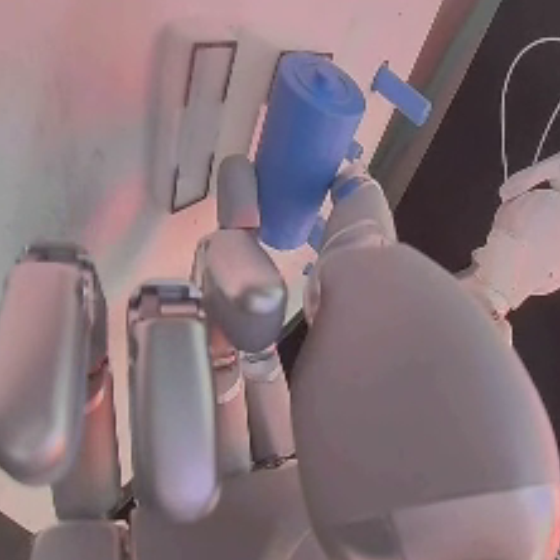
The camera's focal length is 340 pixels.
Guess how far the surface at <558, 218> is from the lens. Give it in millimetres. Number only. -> 277
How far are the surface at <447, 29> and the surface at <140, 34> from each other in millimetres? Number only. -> 363
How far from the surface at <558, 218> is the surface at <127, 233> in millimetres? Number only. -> 382
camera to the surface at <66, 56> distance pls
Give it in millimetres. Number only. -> 75
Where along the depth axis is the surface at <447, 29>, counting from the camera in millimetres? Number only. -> 312
